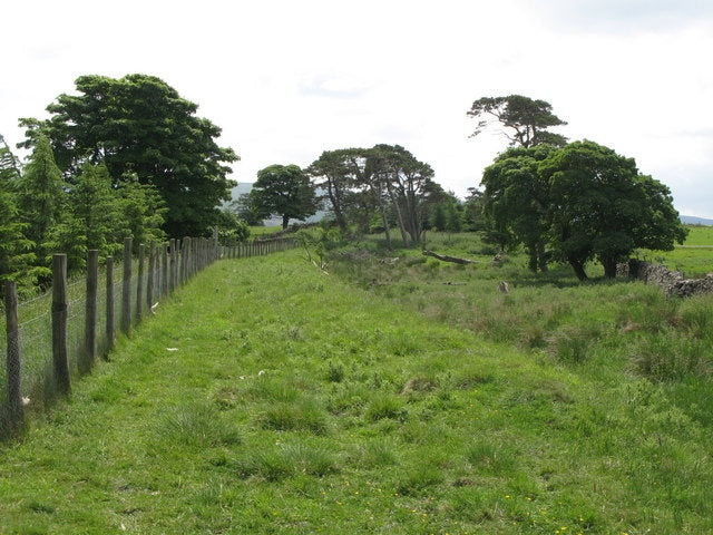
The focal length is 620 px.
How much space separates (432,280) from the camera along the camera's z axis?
107 feet

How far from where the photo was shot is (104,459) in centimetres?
665

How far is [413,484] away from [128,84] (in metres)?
36.8

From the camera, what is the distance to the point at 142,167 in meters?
38.0

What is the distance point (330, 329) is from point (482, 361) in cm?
470

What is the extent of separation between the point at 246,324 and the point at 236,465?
8.63m

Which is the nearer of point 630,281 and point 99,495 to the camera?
point 99,495

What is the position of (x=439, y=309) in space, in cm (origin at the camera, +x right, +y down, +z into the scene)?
(253, 127, 1889)

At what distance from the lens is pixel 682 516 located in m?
5.84

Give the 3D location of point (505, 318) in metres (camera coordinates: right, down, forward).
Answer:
(3.95, 1.35, 16.45)

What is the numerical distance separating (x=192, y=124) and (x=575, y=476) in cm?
3759

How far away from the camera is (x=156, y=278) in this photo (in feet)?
53.1

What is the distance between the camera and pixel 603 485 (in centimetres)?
637

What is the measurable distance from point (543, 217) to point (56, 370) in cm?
2810

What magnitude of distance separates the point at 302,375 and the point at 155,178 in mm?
30562

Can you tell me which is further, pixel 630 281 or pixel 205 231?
pixel 205 231

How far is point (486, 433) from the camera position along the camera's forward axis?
7.92 metres

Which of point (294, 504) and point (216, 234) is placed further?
point (216, 234)

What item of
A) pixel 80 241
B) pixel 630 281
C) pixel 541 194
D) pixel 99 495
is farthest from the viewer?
pixel 541 194

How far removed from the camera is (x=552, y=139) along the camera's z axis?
4338 cm

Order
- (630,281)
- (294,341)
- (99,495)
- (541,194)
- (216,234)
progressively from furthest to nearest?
(216,234) → (541,194) → (630,281) → (294,341) → (99,495)

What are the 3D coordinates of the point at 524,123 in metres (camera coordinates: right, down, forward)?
(11.83, -10.18, 43.72)

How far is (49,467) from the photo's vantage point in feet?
20.9
